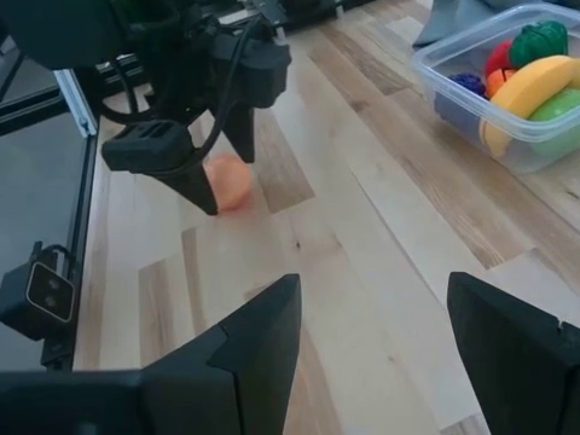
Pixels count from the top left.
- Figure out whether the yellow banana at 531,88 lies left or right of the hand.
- Right.
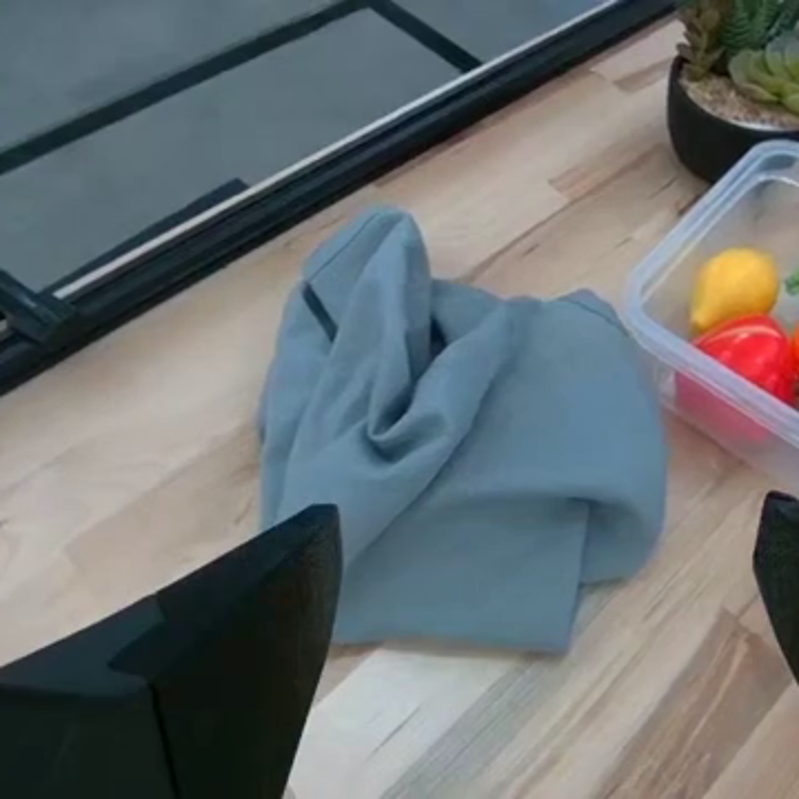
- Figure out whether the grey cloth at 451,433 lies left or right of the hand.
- Left.
